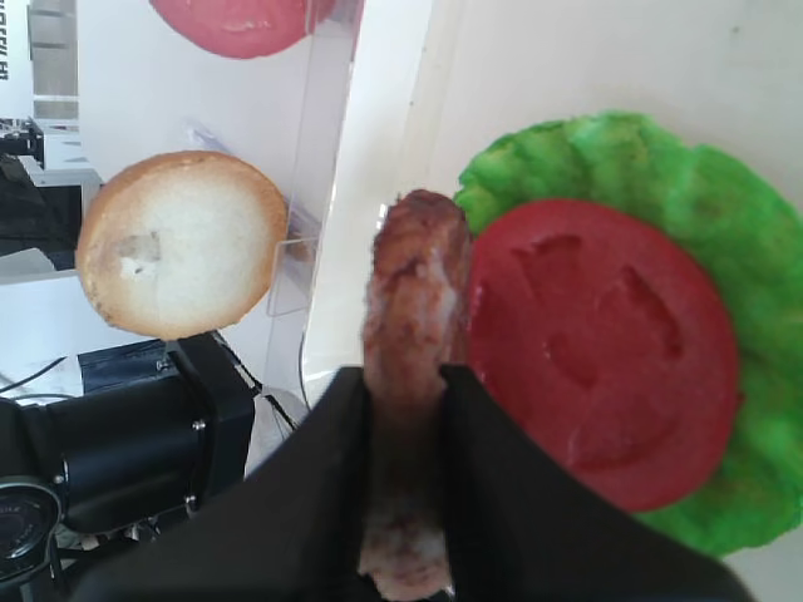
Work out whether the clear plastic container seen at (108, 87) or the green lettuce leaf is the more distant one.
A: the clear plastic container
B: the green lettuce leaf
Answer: A
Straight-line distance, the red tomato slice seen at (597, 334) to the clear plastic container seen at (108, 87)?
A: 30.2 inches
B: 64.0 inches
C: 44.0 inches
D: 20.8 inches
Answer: D
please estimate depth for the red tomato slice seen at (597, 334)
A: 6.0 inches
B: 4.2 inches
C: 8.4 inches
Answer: A
